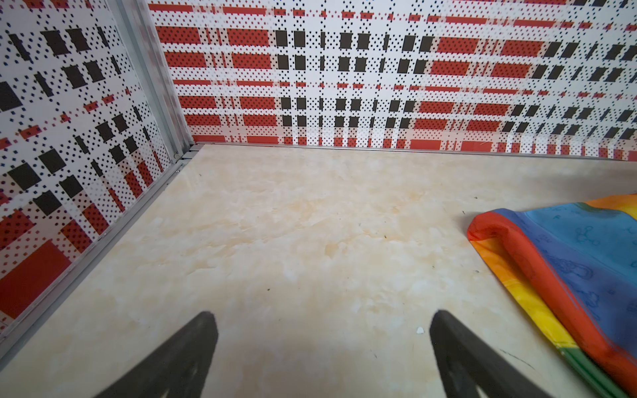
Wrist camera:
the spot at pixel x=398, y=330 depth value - 19.8 cm
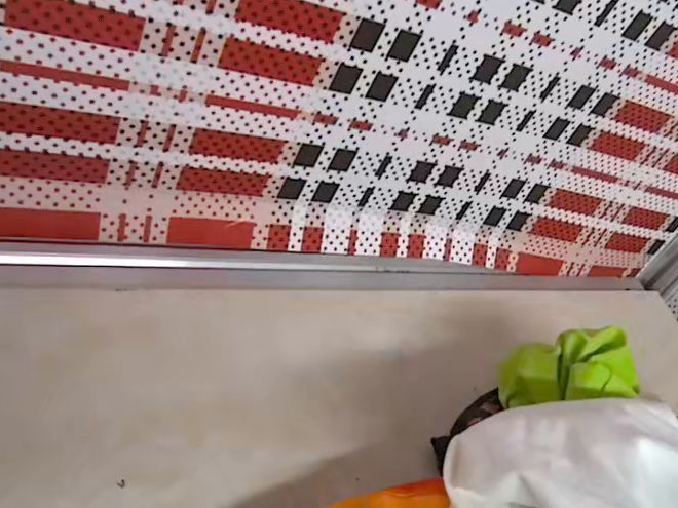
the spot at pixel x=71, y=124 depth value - 47.1 cm
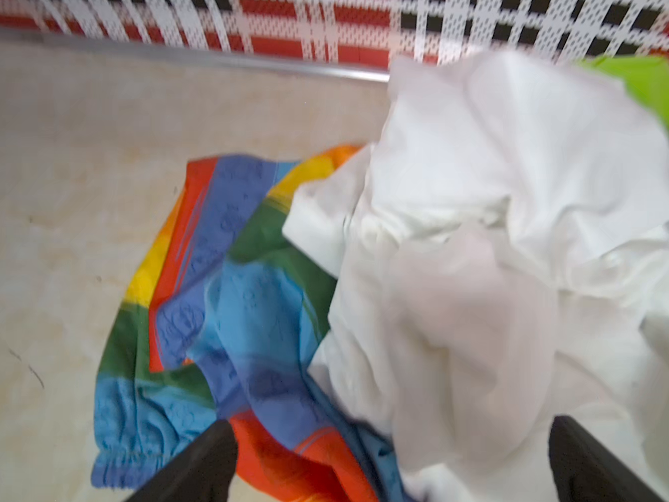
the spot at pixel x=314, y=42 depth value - 44.7 cm
